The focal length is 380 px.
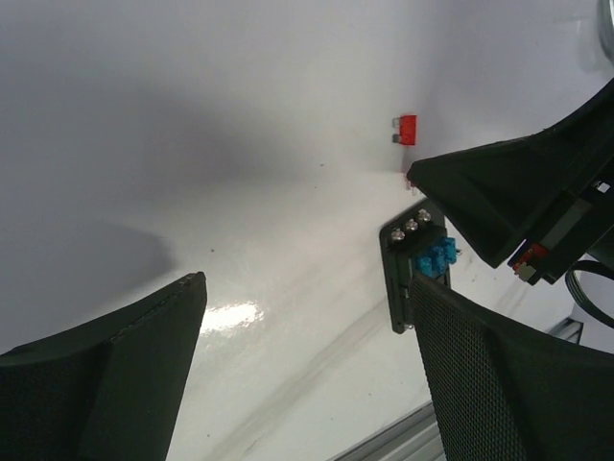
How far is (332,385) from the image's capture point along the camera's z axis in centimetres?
24.2

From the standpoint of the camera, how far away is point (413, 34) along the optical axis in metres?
0.23

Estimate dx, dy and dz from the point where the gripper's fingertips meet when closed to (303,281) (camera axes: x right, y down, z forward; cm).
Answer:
(0.4, 0.9, 5.7)

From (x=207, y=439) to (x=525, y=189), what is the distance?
0.654ft

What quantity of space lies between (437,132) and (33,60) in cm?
23.1

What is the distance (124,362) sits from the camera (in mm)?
92

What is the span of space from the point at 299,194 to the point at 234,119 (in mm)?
51

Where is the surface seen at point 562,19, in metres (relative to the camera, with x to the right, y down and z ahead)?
(0.251, -0.208, 0.364)

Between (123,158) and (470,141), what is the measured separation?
25.6 cm

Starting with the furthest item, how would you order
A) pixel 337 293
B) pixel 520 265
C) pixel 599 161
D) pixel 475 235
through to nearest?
pixel 337 293 → pixel 475 235 → pixel 520 265 → pixel 599 161

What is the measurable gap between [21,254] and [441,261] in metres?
0.22

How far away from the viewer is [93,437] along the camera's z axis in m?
0.08

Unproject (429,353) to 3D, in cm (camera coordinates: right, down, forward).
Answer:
(4.0, 4.0, 12.2)

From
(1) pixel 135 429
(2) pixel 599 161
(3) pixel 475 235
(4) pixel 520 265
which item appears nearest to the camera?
(1) pixel 135 429

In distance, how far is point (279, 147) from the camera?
17.9 cm

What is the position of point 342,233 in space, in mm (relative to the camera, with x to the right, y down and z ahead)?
(21, 1, 220)

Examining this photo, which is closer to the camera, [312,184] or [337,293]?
[312,184]

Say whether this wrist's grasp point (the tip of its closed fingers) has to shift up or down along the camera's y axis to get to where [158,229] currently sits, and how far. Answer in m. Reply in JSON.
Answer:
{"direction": "up", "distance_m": 0.019}

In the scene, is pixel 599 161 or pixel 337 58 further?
pixel 337 58

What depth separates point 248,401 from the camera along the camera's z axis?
0.20m

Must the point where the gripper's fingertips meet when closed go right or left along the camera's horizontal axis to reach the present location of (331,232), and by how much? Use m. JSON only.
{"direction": "right", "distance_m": 0.020}

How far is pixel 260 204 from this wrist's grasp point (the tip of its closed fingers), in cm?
4.5

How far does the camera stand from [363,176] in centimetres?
22.1

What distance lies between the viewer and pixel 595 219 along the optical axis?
15.5cm

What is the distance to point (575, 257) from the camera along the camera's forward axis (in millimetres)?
164

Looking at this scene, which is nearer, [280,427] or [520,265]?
[520,265]

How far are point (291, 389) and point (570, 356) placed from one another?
17.7cm
